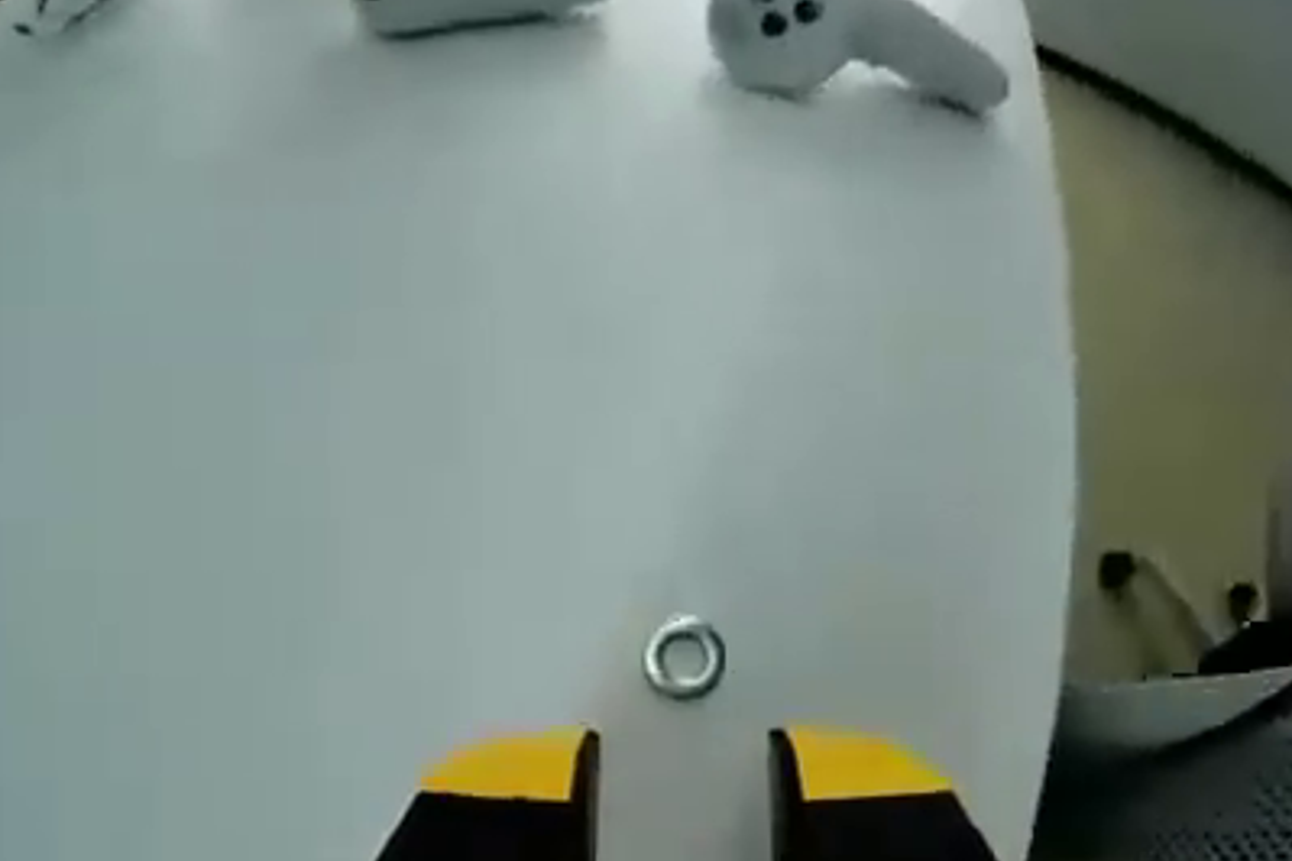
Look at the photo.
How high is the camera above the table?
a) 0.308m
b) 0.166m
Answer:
b
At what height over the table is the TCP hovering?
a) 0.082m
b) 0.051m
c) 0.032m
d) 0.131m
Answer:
c
